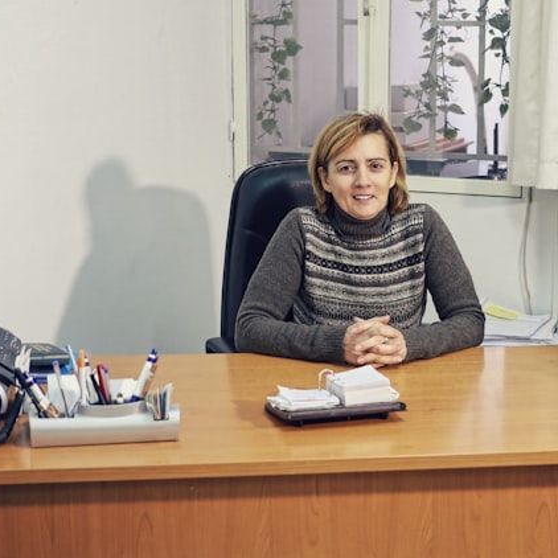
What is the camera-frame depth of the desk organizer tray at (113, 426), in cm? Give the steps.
Opposite edges: (28, 434), (180, 422)
Actual span across the view ≈ 26.9 cm
Apparent span = √((180 − 28)² + (434 − 422)²) = 152 px
Focal length ≈ 1260 px
Distance = focal length × actual span / apparent span = 1260 × 26.9 / 152 = 223.0 cm
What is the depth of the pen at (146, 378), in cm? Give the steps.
Opposite edges: (155, 349), (135, 401)
Actual span across the view ≈ 10.2 cm
Apparent span = √((155 − 135)² + (401 − 349)²) = 56 px
Distance = focal length × actual span / apparent span = 1260 × 10.2 / 56 = 229.5 cm
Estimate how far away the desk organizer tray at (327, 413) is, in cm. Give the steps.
Opposite edges: (264, 409), (406, 409)
Actual span across the view ≈ 26.4 cm
Apparent span = 406 − 264 = 142 px
Distance = focal length × actual span / apparent span = 1260 × 26.4 / 142 = 234.3 cm
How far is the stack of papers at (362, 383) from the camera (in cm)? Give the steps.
Opposite edges: (326, 388), (391, 383)
Actual span across the view ≈ 12.2 cm
Apparent span = √((391 − 326)² + (388 − 383)²) = 65 px
Distance = focal length × actual span / apparent span = 1260 × 12.2 / 65 = 236.5 cm
